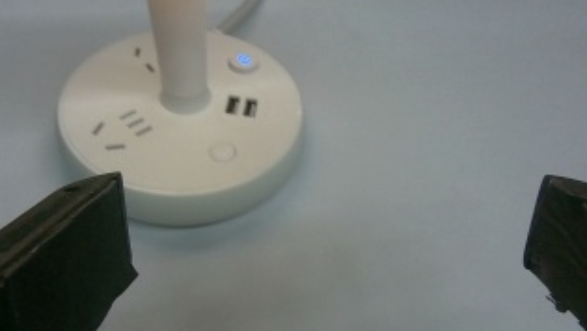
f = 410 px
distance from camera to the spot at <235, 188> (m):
0.175
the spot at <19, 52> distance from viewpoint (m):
0.244
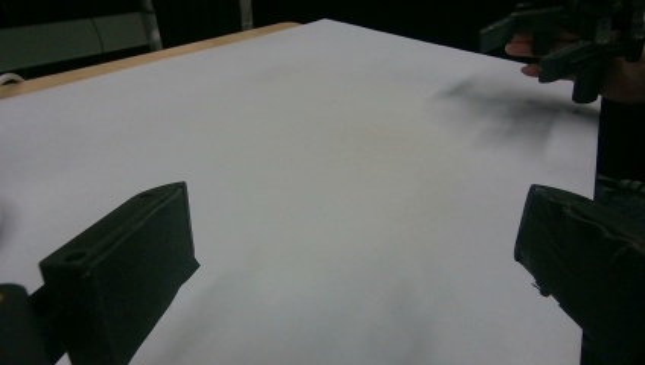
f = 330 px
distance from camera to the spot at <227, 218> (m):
0.221
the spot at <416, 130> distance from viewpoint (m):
0.334
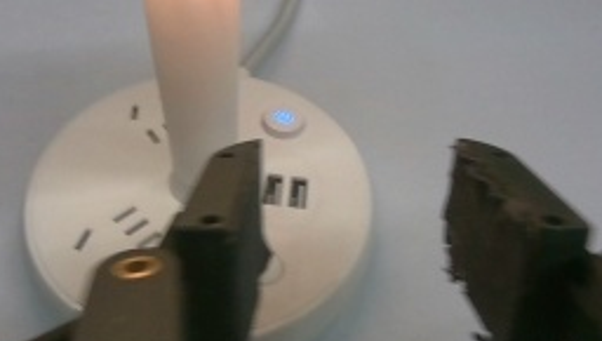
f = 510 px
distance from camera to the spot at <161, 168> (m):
0.177
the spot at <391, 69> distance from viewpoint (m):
0.273
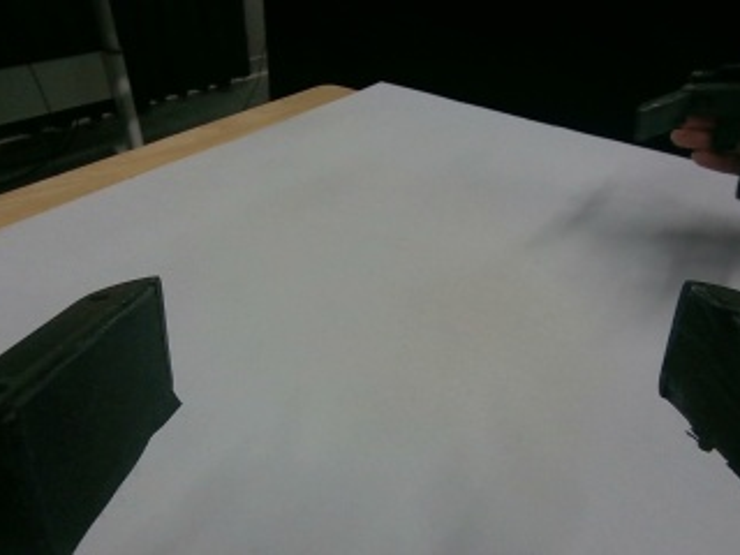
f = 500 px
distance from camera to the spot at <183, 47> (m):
2.129
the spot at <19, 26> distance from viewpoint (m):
1.437
